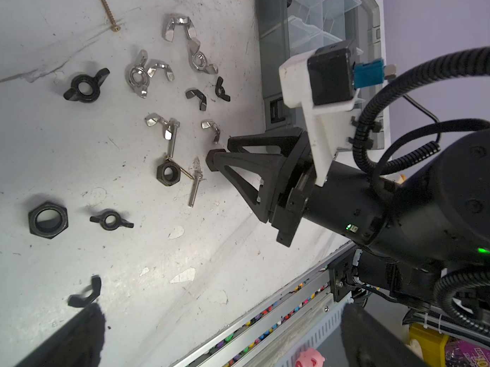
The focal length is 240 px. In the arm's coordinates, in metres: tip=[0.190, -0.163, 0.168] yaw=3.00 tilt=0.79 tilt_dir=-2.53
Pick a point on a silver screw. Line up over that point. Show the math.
Silver screw: at (197, 172)
Going straight down, the gripper lands at: (120, 248)
Error right in the image ≈ 0.079 m
Error up in the image ≈ 0.069 m
Image right, in the arm's axes = (cos(yaw), sin(yaw)) = (cos(3.00), sin(3.00)) = (-0.990, 0.141)
Image up, in the arm's axes = (-sin(yaw), cos(yaw)) = (-0.141, -0.990)
Move = error right · image right + error up · image up = 0.079 · (-0.990, 0.141) + 0.069 · (-0.141, -0.990) = (-0.088, -0.057) m
Target = tip + move = (0.190, -0.163) + (-0.088, -0.057) = (0.102, -0.220) m
Distance to move = √((-0.088)² + (-0.057)²) = 0.105 m
Lined up before moving (within 0.02 m)? 0.105 ≥ 0.02, so no
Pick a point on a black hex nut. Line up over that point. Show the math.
Black hex nut: at (46, 231)
Going straight down, the gripper lands at: (120, 248)
Error right in the image ≈ -0.054 m
Error up in the image ≈ 0.021 m
Image right, in the arm's axes = (cos(yaw), sin(yaw)) = (cos(3.00), sin(3.00)) = (-0.990, 0.141)
Image up, in the arm's axes = (-sin(yaw), cos(yaw)) = (-0.141, -0.990)
Move = error right · image right + error up · image up = -0.054 · (-0.990, 0.141) + 0.021 · (-0.141, -0.990) = (0.050, -0.028) m
Target = tip + move = (0.190, -0.163) + (0.050, -0.028) = (0.240, -0.191) m
Distance to move = √(0.050² + (-0.028)²) = 0.057 m
Lined up before moving (within 0.02 m)? 0.057 ≥ 0.02, so no
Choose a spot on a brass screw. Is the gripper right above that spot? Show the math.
Brass screw: at (115, 27)
Going straight down, the gripper lands at: (120, 248)
Error right in the image ≈ -0.010 m
Error up in the image ≈ 0.184 m
Image right, in the arm's axes = (cos(yaw), sin(yaw)) = (cos(3.00), sin(3.00)) = (-0.990, 0.141)
Image up, in the arm's axes = (-sin(yaw), cos(yaw)) = (-0.141, -0.990)
Move = error right · image right + error up · image up = -0.010 · (-0.990, 0.141) + 0.184 · (-0.141, -0.990) = (-0.016, -0.184) m
Target = tip + move = (0.190, -0.163) + (-0.016, -0.184) = (0.174, -0.347) m
Distance to move = √((-0.016)² + (-0.184)²) = 0.185 m
Lined up (within 0.02 m)? 0.185 ≥ 0.02, so no
